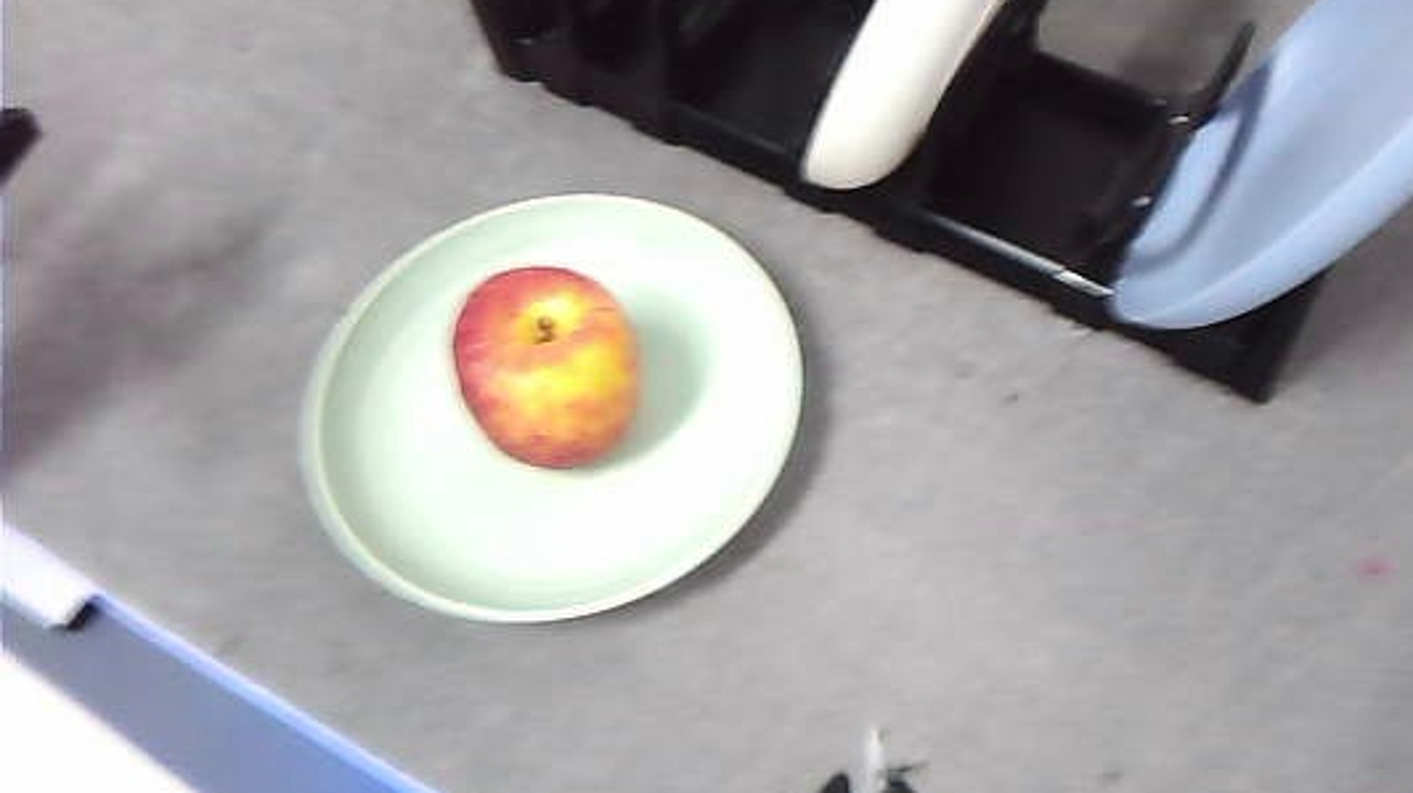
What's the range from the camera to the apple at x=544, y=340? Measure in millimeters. 451 millimeters
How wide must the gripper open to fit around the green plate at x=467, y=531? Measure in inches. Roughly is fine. 8 inches
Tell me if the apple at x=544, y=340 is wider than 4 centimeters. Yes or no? Yes
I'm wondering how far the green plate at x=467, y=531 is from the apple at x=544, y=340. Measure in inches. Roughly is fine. 3 inches
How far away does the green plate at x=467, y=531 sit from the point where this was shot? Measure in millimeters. 483 millimeters
